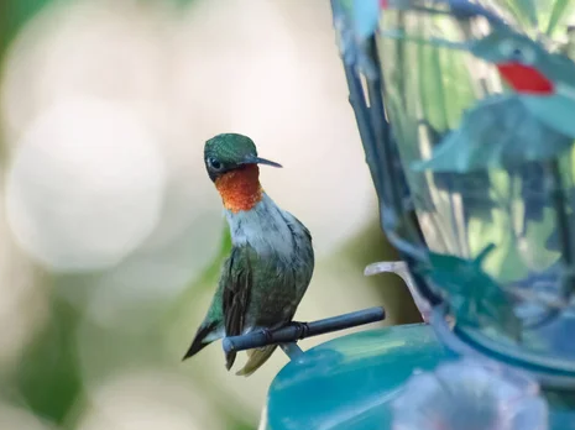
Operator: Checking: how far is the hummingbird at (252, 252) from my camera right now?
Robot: 41.5 cm
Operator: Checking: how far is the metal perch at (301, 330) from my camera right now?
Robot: 41.9 cm
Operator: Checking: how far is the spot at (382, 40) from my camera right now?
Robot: 38.3 cm
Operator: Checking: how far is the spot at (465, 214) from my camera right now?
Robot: 39.4 cm
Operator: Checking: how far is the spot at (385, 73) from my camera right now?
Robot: 39.3 cm
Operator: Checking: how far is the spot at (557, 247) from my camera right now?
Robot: 37.0 cm
